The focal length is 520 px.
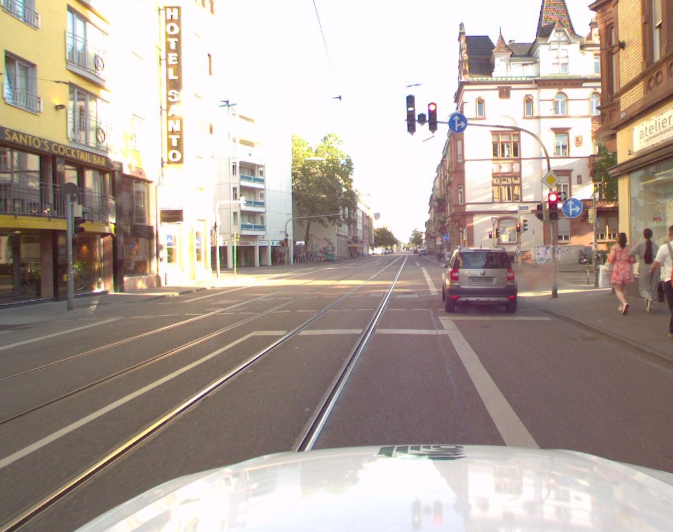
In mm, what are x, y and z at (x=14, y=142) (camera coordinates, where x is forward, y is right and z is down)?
(17150, -9452, -3688)

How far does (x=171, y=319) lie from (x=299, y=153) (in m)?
59.3

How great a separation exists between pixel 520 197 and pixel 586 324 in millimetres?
39407

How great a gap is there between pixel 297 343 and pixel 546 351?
13.6ft

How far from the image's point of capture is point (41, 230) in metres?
17.8

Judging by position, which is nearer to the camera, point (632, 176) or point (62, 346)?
point (62, 346)

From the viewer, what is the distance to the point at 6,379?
26.1 ft

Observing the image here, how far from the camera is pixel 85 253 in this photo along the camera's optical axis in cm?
2649

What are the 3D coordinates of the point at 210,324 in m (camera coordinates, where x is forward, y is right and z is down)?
(12.83, -2.82, 1.33)

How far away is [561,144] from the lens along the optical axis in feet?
149

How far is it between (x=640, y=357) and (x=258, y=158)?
5908 centimetres

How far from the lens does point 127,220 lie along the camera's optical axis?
2429cm

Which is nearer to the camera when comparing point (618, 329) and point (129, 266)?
point (618, 329)

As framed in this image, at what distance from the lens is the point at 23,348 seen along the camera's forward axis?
11.0 m

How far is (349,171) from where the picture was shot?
256 feet

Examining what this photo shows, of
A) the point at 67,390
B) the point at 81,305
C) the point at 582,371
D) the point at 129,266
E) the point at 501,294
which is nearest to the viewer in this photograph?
the point at 582,371

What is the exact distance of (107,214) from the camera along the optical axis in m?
21.9

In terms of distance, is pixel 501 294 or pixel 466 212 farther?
pixel 466 212

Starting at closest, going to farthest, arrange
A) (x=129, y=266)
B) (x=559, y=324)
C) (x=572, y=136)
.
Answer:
(x=559, y=324), (x=129, y=266), (x=572, y=136)

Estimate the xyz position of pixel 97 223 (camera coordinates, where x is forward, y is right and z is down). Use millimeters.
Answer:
(20542, -8510, -1563)

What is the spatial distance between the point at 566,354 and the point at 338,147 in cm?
7171

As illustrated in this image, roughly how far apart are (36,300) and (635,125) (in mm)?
20264

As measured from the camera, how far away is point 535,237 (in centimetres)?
4609
